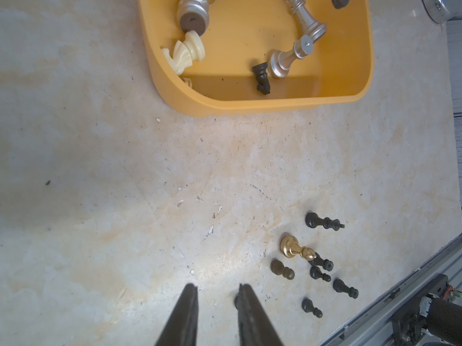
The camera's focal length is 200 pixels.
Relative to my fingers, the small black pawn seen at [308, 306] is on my right.
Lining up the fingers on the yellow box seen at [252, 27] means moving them 4.8 centimetres right and 12.5 centimetres up.
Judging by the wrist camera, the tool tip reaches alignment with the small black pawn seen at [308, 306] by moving down.
